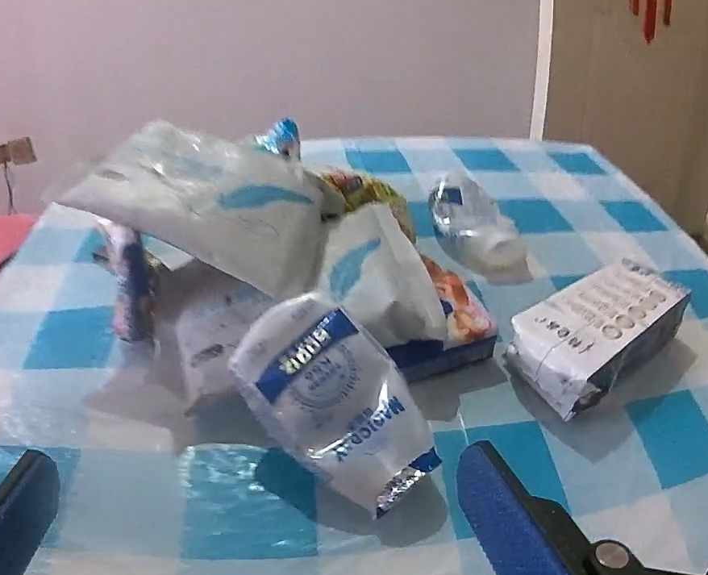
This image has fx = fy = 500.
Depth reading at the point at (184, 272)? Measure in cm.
27.3
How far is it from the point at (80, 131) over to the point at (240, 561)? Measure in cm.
156.6
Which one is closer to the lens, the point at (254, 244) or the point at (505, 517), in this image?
point at (505, 517)
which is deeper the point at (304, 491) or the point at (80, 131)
point at (80, 131)
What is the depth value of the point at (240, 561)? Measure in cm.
17.1
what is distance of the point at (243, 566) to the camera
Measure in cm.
16.9
